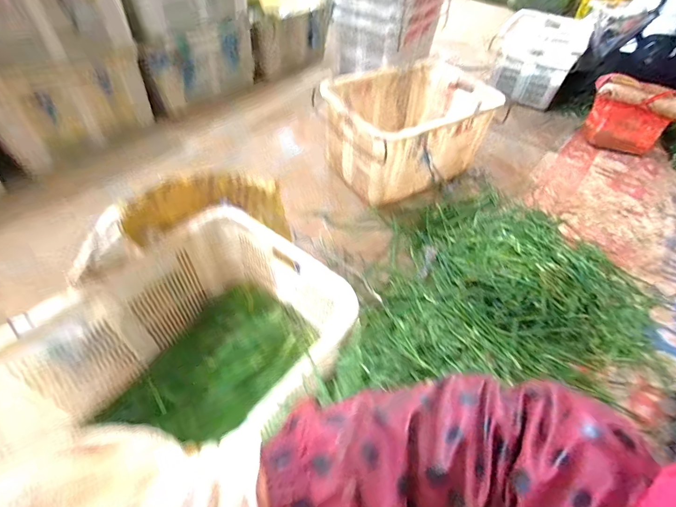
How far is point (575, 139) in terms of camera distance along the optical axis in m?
1.74

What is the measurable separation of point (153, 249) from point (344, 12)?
1.57 meters

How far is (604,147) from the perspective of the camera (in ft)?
5.30

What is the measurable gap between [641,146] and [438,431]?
6.486 feet

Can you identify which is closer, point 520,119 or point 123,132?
point 123,132

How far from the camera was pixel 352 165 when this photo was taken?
4.390 feet

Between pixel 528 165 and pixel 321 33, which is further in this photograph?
pixel 321 33

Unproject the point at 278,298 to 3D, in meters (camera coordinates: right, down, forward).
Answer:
(-0.158, 0.120, 0.935)

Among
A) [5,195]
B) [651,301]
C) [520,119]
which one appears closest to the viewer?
[651,301]

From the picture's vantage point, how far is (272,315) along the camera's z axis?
90.3cm

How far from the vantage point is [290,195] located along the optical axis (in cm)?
136.7

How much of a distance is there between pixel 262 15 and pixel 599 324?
1939 millimetres

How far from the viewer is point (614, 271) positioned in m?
1.19

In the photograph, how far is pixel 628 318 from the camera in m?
1.06

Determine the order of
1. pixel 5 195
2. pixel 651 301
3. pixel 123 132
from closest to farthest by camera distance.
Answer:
pixel 651 301, pixel 5 195, pixel 123 132

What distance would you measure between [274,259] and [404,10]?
4.709 feet

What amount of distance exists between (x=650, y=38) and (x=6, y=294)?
252.5cm

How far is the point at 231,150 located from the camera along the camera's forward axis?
1.51 metres

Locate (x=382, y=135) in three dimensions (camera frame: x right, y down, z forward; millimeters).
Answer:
(144, -379, 1129)

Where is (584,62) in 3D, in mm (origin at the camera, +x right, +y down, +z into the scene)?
(1136, -883, 1601)

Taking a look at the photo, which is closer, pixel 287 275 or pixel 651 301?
pixel 287 275

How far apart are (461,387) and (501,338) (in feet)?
2.88

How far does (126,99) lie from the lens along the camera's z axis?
1.46m
